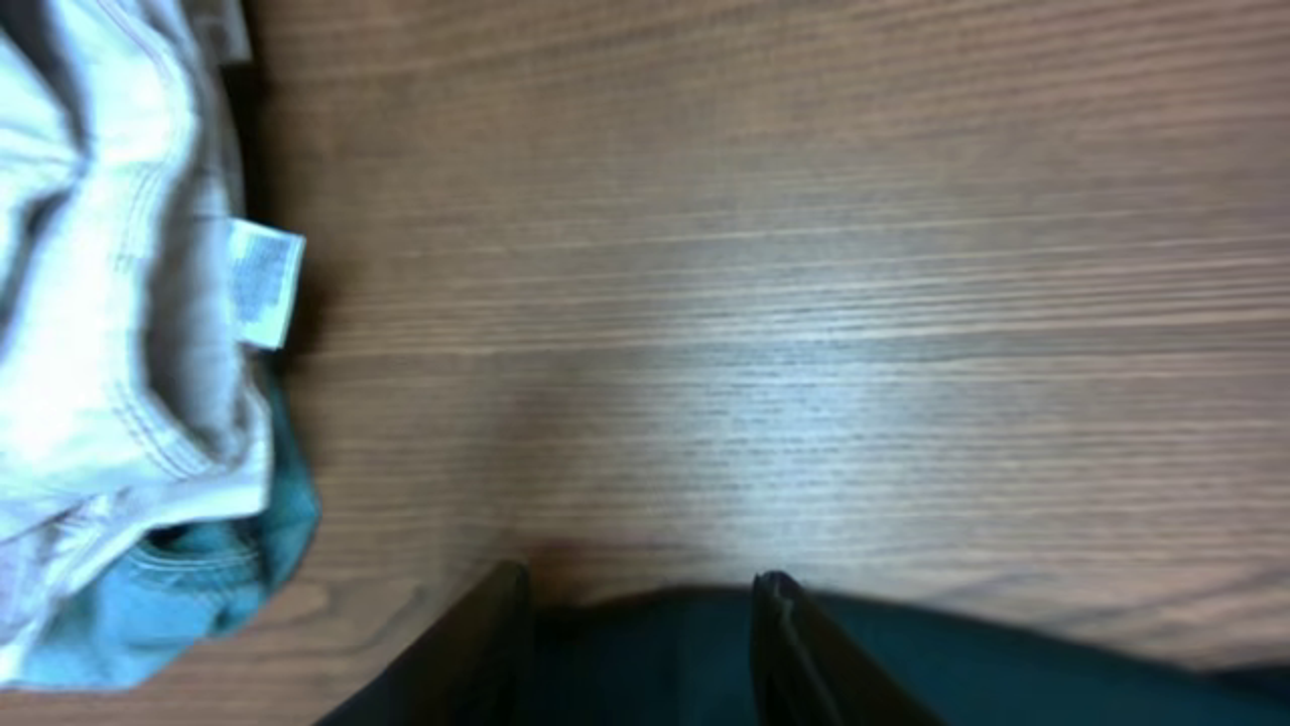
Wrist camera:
Input: To make the centring error on the fabric at (136, 432) worse, should the camera be rotated right or left?
Output: Right.
Input: If I poke the small white tag at (267, 251) on its left side, will it slide toward the centre of the photo?
Output: Yes.
